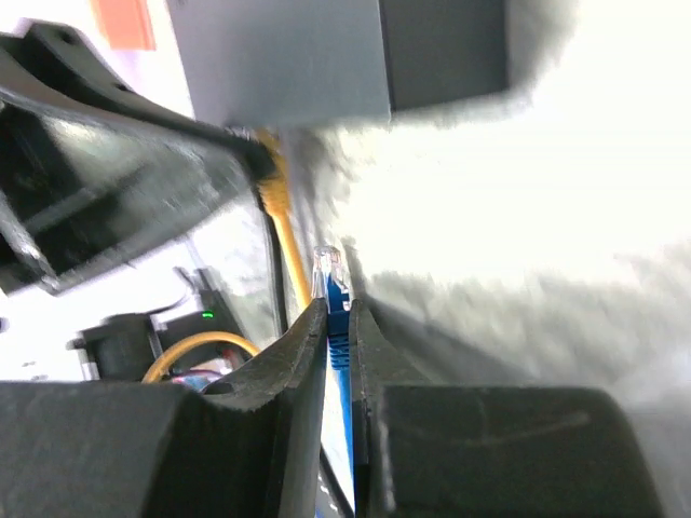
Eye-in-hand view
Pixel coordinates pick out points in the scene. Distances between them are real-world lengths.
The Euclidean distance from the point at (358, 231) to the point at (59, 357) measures 41.2 cm.
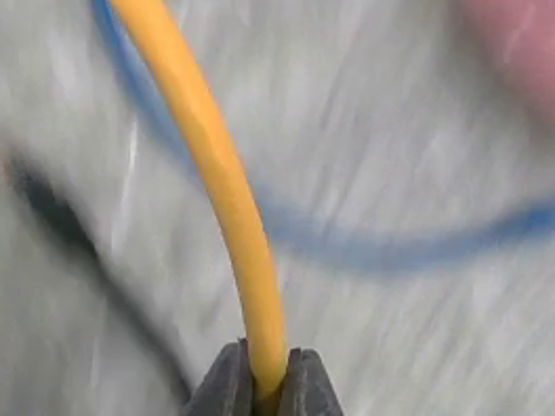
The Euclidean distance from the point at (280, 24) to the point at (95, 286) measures 14.0 cm.
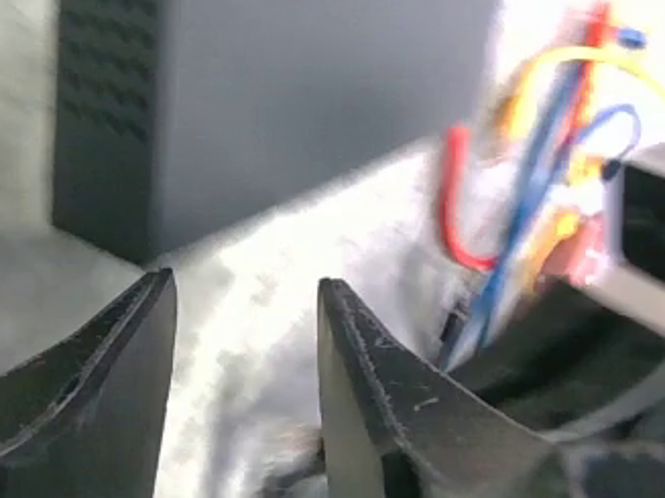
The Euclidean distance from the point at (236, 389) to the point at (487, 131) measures 18.9 cm.
